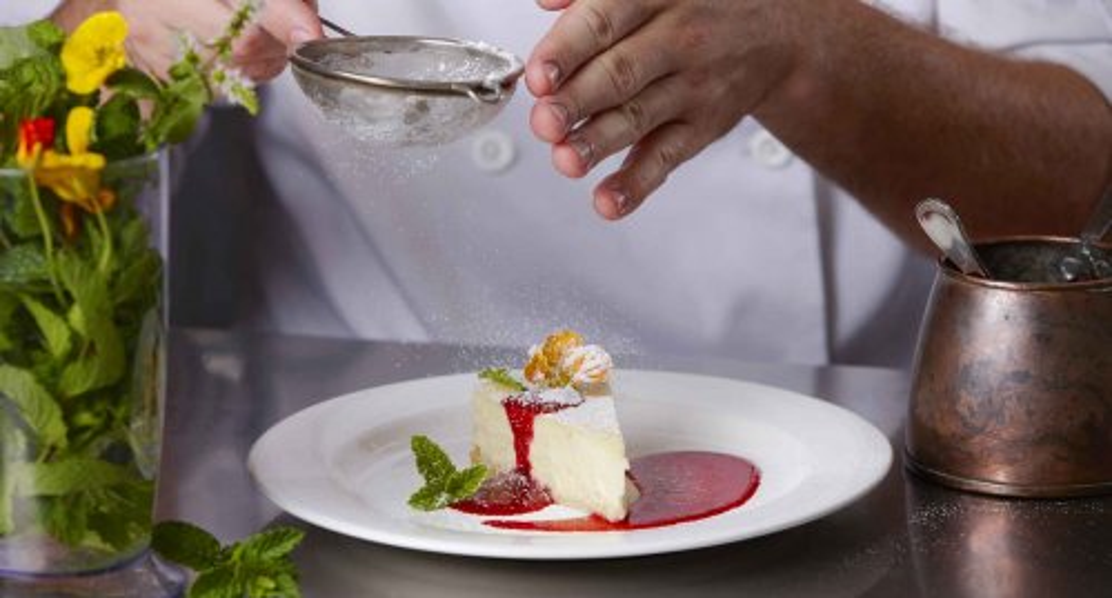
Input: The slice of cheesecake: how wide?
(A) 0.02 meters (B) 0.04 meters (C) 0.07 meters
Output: (C)
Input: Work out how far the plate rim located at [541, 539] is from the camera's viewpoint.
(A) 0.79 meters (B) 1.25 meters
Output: (B)
